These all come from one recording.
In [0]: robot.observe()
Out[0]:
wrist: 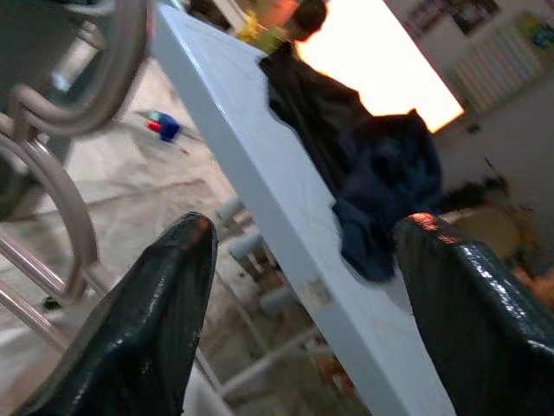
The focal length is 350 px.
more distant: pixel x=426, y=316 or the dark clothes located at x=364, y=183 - The dark clothes located at x=364, y=183.
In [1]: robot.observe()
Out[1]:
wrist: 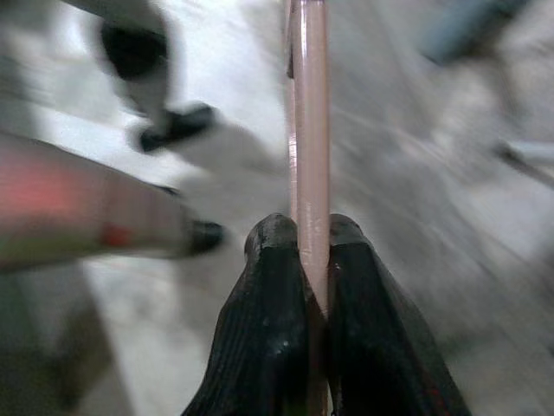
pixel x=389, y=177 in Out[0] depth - 496 mm.
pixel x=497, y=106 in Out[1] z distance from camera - 871 mm.
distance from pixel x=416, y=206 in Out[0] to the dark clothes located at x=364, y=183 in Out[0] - 84 mm.
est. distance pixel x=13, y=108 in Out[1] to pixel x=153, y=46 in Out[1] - 572 mm.
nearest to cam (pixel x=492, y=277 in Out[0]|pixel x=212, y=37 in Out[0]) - Pixel x=492, y=277 in Out[0].
